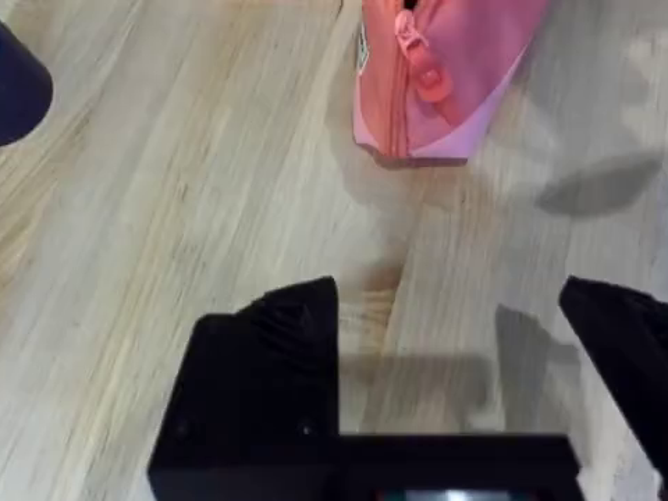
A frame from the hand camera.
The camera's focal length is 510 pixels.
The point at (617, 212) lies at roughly 12.2 inches from the camera.
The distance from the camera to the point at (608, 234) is 12.1 inches.
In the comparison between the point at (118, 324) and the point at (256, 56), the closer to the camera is the point at (118, 324).
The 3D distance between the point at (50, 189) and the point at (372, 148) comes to 8.3 inches.
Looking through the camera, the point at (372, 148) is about 12.9 inches away.
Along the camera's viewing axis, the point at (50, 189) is 13.0 inches out.
